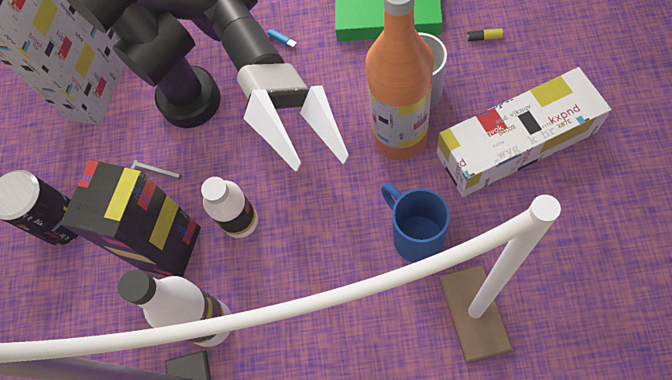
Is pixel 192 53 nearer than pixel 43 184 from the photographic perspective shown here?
No

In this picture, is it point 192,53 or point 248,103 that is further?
point 192,53

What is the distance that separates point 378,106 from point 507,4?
0.34 metres

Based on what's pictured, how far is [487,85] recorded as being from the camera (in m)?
0.84

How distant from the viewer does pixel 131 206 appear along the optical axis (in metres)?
0.61

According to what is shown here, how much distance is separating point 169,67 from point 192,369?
38.1 cm

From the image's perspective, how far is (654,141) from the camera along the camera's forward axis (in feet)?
2.56

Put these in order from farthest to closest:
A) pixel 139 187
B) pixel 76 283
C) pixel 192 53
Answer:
1. pixel 192 53
2. pixel 76 283
3. pixel 139 187

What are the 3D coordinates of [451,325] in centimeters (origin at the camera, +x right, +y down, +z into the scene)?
(14.3, 16.8, 71.9)

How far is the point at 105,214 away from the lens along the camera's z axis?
603 millimetres

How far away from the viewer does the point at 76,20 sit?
787mm

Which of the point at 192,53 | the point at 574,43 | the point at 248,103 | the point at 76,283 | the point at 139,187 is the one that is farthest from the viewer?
the point at 192,53

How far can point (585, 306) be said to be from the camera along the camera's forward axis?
2.332ft

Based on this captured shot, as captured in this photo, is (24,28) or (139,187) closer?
(139,187)

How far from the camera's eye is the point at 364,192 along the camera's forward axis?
796mm

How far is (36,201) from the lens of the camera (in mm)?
713

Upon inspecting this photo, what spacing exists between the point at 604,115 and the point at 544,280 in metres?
0.22

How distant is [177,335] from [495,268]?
268mm

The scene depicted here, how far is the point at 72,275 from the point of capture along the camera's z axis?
79.7cm

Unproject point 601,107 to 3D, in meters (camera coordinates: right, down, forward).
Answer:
(0.335, -0.105, 0.733)

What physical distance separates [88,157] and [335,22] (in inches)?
16.50

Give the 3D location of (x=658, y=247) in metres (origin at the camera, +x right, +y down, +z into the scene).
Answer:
(0.404, 0.072, 0.727)

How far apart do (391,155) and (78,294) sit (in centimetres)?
46.6
